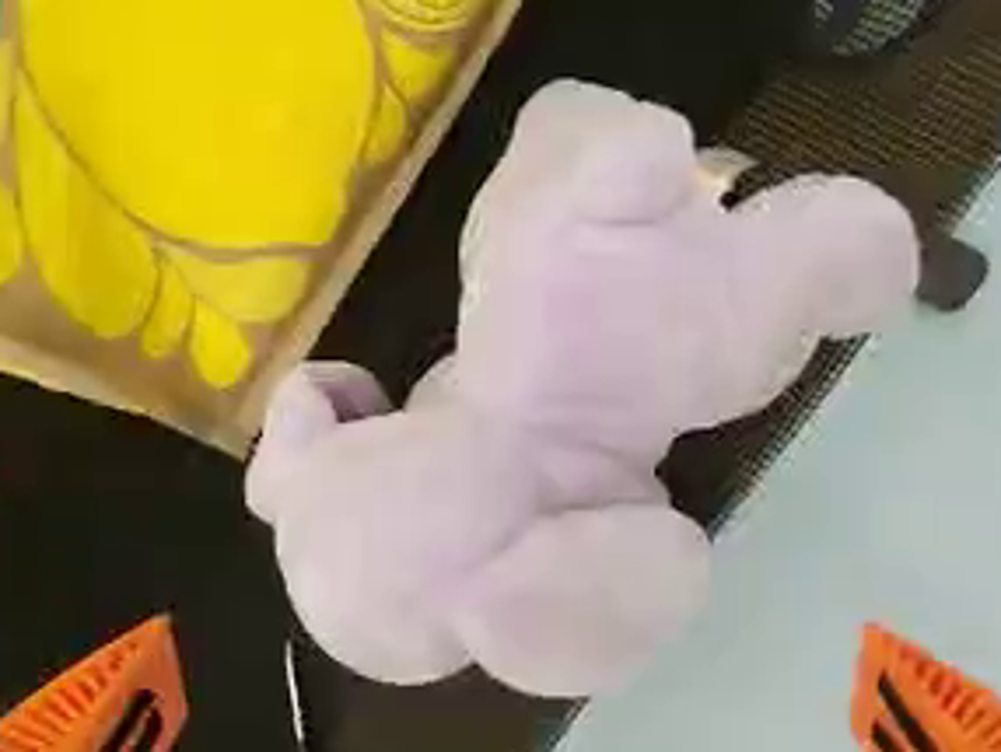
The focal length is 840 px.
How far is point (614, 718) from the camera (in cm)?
113.3
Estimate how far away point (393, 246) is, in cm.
51.6
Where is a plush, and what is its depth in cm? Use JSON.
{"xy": [491, 526], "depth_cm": 30.8}
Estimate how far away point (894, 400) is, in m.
0.988
